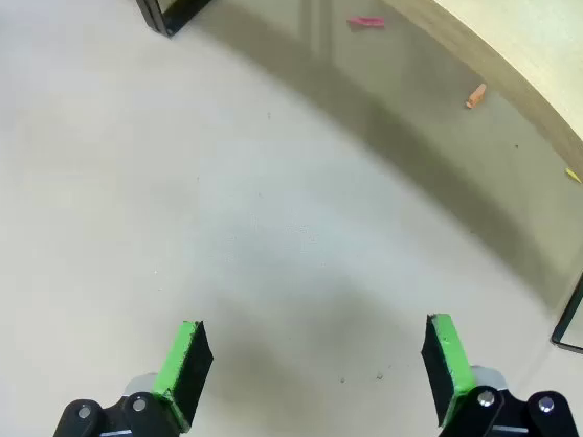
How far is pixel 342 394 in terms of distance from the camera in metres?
0.238

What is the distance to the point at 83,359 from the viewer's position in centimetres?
22.7

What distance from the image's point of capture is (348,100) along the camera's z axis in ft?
0.845

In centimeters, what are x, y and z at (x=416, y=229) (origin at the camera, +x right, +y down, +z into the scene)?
(8.6, 0.7, 25.2)

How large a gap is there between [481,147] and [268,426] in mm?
257

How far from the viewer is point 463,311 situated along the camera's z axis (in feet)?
0.819

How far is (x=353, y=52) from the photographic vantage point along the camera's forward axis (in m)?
0.262

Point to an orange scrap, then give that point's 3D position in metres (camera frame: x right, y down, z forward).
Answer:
(475,96), at (0.145, -0.098, 0.265)

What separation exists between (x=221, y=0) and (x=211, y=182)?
5.82 inches

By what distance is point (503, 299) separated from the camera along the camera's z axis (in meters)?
0.253

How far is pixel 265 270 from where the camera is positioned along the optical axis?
24.3 cm

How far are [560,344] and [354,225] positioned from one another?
0.211 metres

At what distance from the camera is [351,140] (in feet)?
0.837

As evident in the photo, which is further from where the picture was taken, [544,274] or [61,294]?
[544,274]

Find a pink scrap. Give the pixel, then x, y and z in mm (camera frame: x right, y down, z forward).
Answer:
(365, 21), at (57, -155, 266)

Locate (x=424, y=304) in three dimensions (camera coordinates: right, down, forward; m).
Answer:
(0.092, 0.060, 0.248)

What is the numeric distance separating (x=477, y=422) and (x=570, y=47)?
0.125 m

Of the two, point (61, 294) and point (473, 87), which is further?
point (473, 87)

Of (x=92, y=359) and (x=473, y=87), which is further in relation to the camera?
(x=473, y=87)
